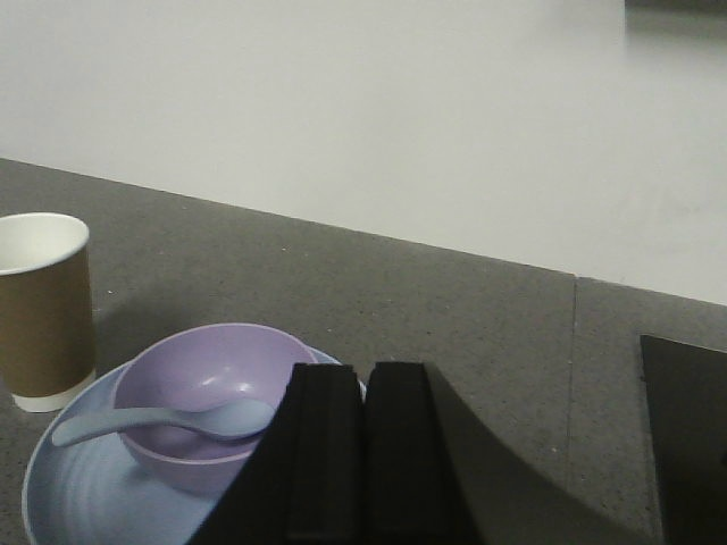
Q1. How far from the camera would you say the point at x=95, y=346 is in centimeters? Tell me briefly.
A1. It's about 49.3 cm away.

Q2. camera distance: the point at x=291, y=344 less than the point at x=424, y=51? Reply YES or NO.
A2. YES

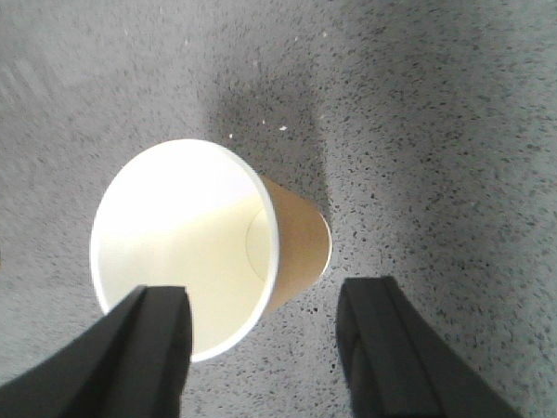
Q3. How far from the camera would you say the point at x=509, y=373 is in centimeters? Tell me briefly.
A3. It's about 25.1 cm away.

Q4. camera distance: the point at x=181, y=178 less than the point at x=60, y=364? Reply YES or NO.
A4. NO

